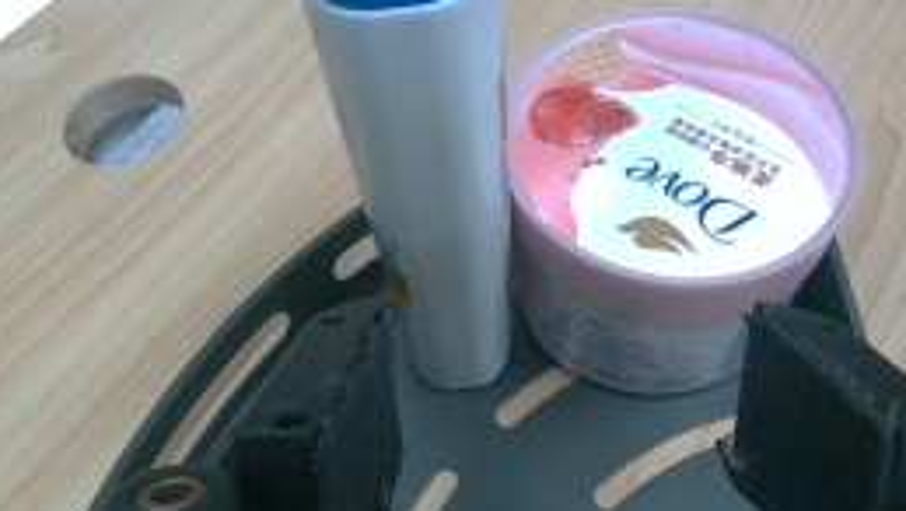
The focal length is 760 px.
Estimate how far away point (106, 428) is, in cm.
24.8
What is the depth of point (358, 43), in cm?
12.4
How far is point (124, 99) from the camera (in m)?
0.325
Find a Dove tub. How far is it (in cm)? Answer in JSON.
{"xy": [683, 148], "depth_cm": 20.0}
